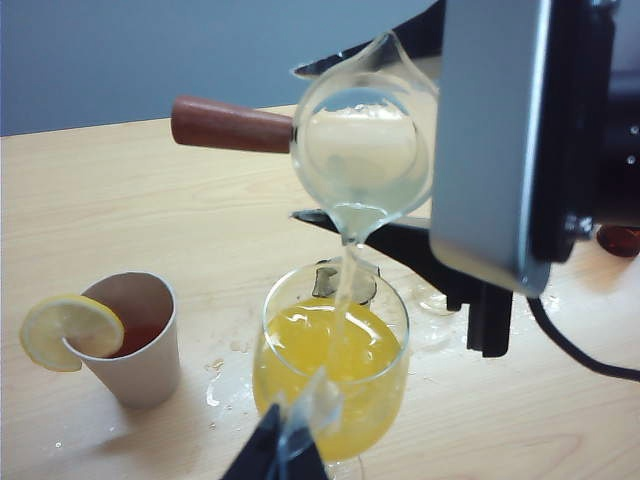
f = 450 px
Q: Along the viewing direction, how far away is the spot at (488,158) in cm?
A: 10
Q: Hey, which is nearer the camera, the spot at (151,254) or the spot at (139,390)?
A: spot at (139,390)
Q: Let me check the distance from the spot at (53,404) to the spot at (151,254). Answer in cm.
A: 17
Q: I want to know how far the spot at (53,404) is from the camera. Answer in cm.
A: 36
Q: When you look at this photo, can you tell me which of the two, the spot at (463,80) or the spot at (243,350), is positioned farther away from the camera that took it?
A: spot at (243,350)
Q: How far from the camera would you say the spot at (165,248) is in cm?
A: 49
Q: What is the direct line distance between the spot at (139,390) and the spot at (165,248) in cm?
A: 19
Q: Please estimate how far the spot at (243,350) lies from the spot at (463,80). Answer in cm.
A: 35
